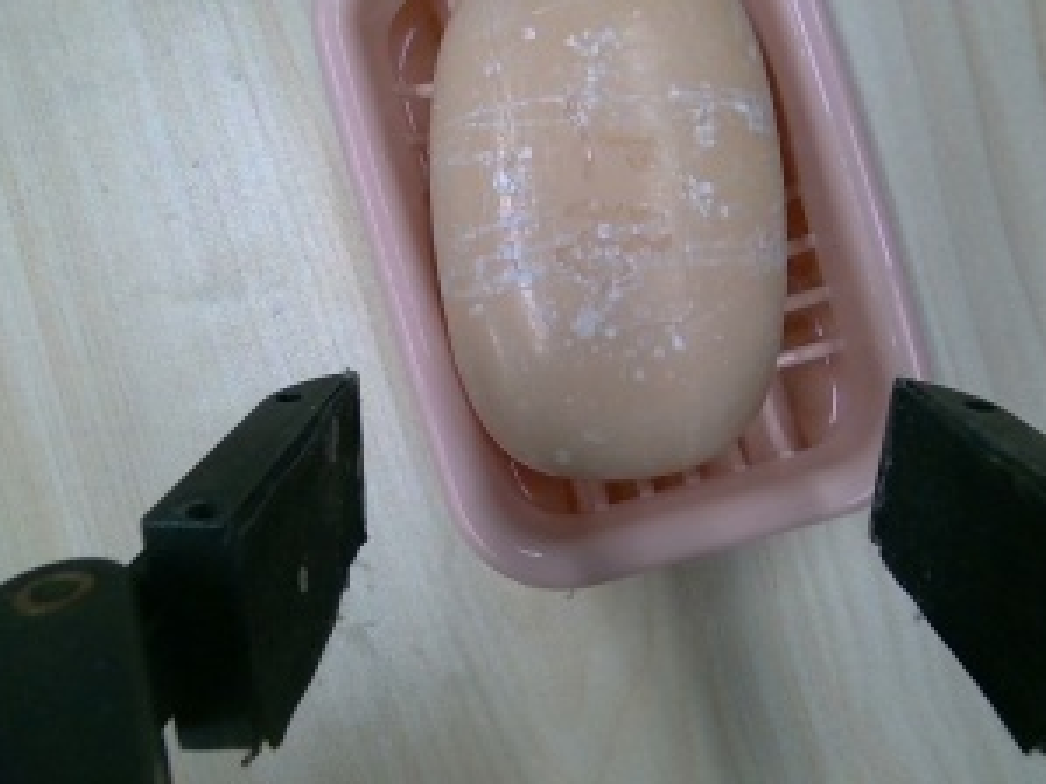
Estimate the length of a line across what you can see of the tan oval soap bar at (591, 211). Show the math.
Real size ≈ 5.5 cm
Edges: (435, 211), (781, 211)
Size in the image = 781 - 435 = 346 px
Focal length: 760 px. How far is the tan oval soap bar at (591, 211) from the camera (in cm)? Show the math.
Depth = focal length * real size / size in the image = 760 * 5.5 / 346 = 12.1 cm
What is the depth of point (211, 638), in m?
0.066
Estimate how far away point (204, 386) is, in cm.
16.5
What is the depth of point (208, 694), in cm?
6.7
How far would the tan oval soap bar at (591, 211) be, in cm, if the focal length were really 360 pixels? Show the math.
Depth = focal length * real size / size in the image = 360 * 5.5 / 346 = 5.7 cm
